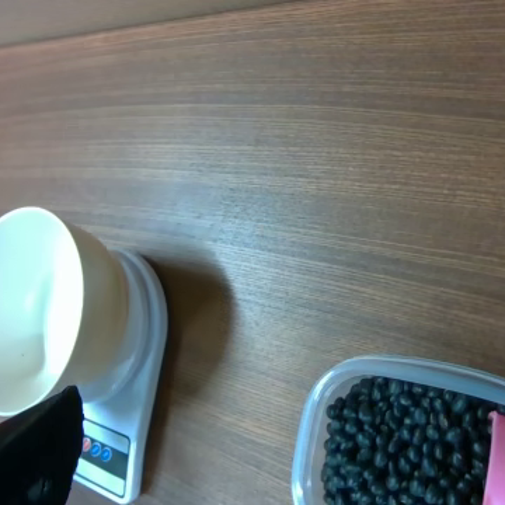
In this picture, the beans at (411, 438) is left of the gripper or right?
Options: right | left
right

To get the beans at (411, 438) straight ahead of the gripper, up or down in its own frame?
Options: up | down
down

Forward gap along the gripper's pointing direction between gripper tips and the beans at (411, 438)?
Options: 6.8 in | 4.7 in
4.7 in

